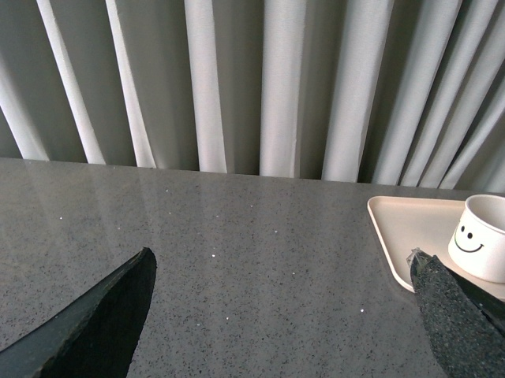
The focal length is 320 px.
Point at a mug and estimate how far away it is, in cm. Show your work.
Pixel: (477, 240)
Edges: (476, 194), (476, 276)
Span in pixels = 276 - 194 = 82 px
Actual span ≈ 11.0 cm
Depth = focal length · actual span / span in pixels = 320 · 11.0 / 82 = 42.9 cm
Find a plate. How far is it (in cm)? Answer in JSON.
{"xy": [407, 224], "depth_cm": 52.8}
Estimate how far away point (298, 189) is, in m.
0.622
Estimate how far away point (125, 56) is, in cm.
53.4
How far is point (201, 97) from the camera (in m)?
0.583
